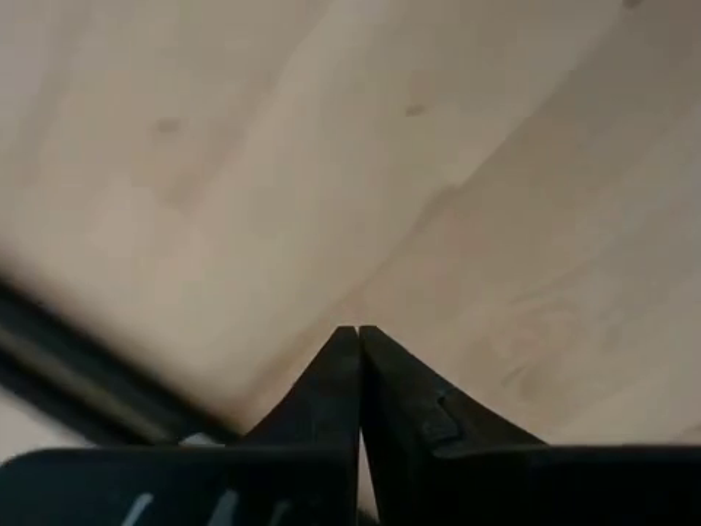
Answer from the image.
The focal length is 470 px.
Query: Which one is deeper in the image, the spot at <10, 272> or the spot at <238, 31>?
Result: The farther one is the spot at <10, 272>.
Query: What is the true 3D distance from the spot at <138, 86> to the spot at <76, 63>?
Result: Looks like 3.1 cm.
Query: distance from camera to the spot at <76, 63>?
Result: I'd estimate 21.3 cm.
